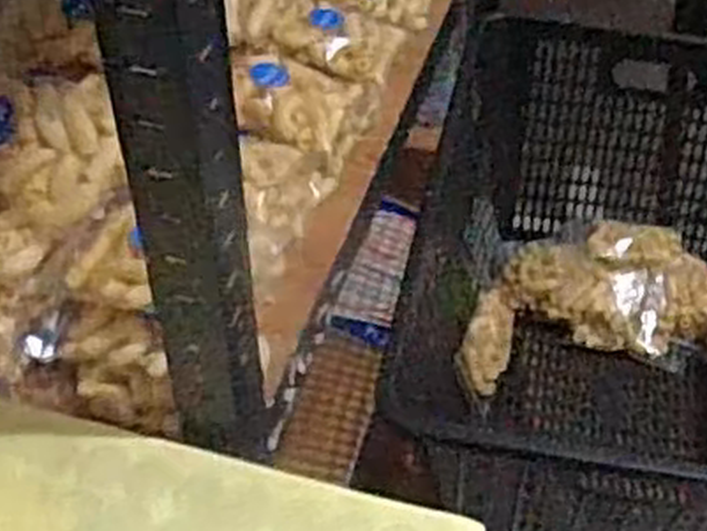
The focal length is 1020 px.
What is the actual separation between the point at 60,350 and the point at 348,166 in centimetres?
25.7

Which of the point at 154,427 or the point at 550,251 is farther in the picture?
the point at 550,251

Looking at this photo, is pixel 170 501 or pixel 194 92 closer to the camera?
pixel 194 92

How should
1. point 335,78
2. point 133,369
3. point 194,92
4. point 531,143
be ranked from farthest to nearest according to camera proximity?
point 531,143 → point 335,78 → point 133,369 → point 194,92

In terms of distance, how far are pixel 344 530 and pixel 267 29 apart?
38.1 centimetres

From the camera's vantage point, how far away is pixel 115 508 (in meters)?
0.606

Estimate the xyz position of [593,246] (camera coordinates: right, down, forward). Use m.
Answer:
(0.277, -0.022, 1.154)

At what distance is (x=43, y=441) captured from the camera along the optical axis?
63.3 centimetres

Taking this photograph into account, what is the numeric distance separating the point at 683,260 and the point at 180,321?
730 millimetres

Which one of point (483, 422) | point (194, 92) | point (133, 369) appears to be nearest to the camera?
point (194, 92)

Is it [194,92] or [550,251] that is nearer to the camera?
[194,92]

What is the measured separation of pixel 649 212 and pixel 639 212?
0.042ft

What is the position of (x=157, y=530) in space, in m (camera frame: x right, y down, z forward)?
(-0.104, 0.144, 0.597)

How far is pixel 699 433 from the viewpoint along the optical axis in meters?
1.090

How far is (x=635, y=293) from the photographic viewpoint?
110.7 centimetres

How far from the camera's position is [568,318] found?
111.9 centimetres

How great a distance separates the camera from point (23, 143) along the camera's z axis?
631 millimetres

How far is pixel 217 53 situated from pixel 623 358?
77.1 centimetres

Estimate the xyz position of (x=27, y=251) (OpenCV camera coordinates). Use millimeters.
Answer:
(-190, -10, 645)

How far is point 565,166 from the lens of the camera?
3.986 feet

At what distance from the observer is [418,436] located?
1.054 meters

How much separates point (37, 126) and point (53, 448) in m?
0.187

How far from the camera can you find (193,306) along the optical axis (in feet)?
1.805
